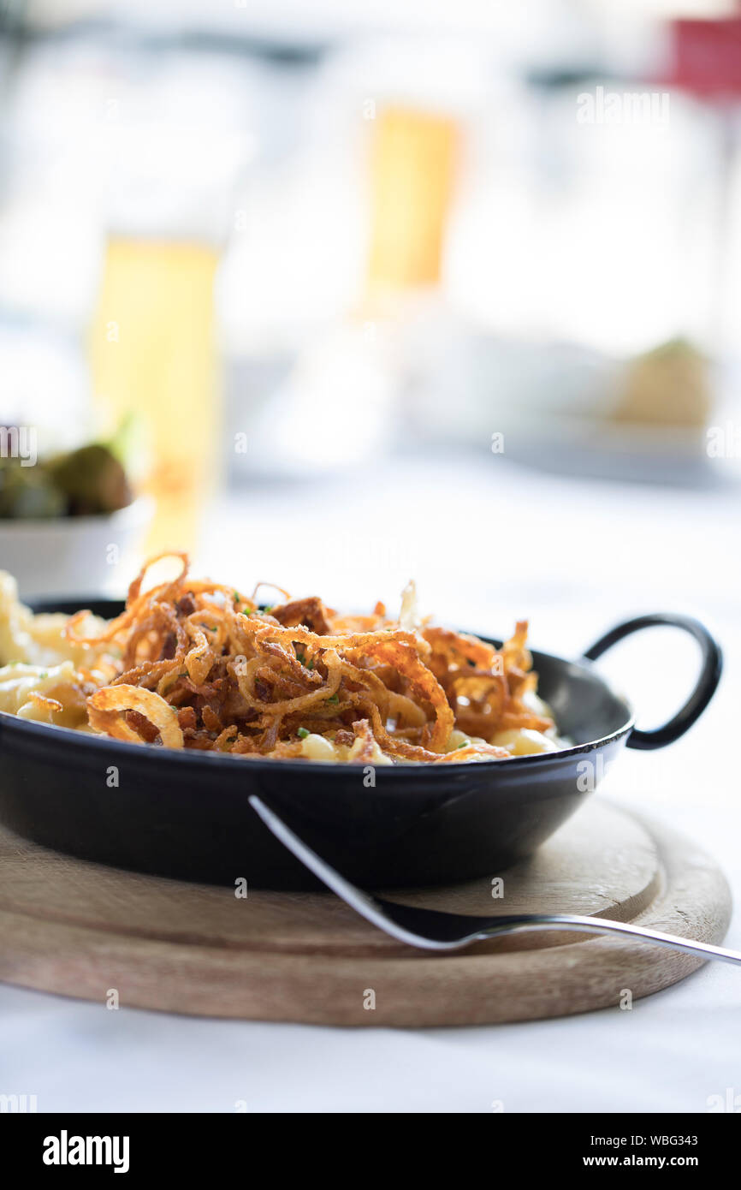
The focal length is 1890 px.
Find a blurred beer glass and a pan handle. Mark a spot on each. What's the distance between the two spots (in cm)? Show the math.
Blurred beer glass: pixel (165, 310), depth ≈ 89.2 cm
Pan handle: pixel (700, 687), depth ≈ 59.6 cm
Offset in the image plane ≈ 25.9 cm
Depth offset = 89.2 - 59.6 = 29.6 cm
Straight-line distance = √(offset in the image plane² + depth offset²) = √(25.9² + 29.6²) = 39.3 cm
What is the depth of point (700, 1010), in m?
0.492
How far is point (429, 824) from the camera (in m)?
0.496
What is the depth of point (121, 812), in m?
0.498
